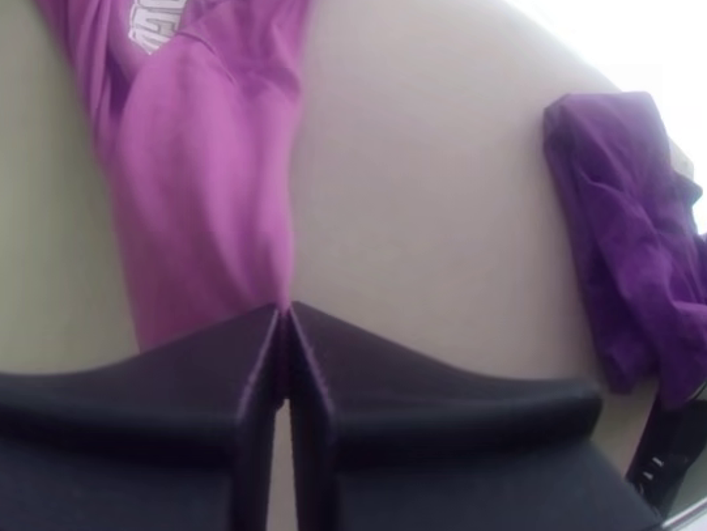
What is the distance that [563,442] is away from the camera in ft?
0.148

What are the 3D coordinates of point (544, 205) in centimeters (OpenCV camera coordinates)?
(16.7, -4.6, 36.5)

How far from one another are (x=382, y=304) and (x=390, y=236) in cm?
5.0

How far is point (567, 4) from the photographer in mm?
470

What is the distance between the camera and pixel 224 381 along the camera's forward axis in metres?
0.054

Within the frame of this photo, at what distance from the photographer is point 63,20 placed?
0.289m

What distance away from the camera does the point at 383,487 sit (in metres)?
0.041

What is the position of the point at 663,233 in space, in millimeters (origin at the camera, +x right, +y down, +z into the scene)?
(286, -16, 340)

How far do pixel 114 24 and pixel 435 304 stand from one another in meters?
0.336

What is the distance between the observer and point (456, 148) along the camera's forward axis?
1.167ft

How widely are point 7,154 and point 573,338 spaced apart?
47.6 cm

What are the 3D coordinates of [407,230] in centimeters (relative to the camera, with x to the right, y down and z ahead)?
(3.9, -2.5, 32.6)

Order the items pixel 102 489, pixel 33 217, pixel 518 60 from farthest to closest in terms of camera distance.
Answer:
pixel 518 60 > pixel 33 217 > pixel 102 489

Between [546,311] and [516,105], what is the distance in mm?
192

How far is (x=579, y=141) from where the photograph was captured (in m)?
0.345

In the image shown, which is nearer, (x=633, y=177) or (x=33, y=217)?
(x=33, y=217)

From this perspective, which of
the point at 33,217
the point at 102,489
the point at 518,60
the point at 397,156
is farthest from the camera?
the point at 518,60

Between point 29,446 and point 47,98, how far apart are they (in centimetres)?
35.3

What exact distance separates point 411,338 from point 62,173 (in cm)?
27.7

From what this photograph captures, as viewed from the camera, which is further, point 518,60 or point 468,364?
point 518,60

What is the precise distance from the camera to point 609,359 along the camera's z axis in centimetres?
31.5

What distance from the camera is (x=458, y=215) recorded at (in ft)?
1.116
